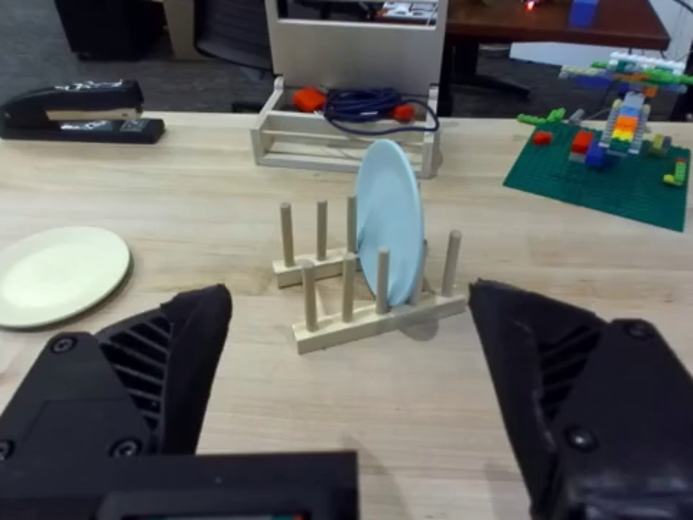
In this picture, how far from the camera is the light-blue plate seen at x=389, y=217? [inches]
approximately 14.2 inches
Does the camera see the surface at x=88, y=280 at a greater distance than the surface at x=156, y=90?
nope
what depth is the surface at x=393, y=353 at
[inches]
approximately 14.3 inches
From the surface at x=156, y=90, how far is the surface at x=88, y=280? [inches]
approximately 106.7 inches
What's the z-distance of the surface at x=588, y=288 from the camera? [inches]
approximately 16.1 inches
